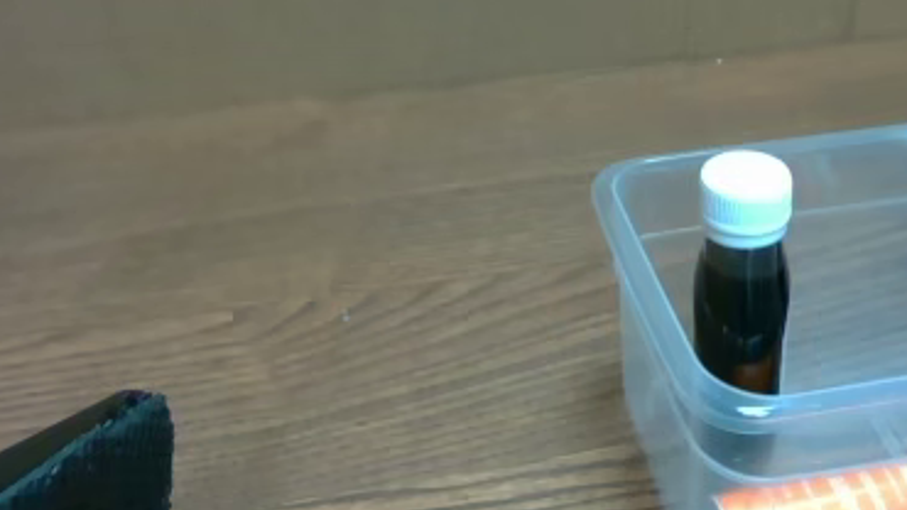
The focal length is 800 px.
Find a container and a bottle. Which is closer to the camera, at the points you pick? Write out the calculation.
Container: pixel (866, 349), depth ≈ 35.0 cm
Bottle: pixel (746, 180), depth ≈ 25.6 cm
Compare the depths: 25.6 < 35.0
Answer: bottle
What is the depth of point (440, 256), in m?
0.423
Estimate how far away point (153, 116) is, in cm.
58.7
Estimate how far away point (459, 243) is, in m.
0.431
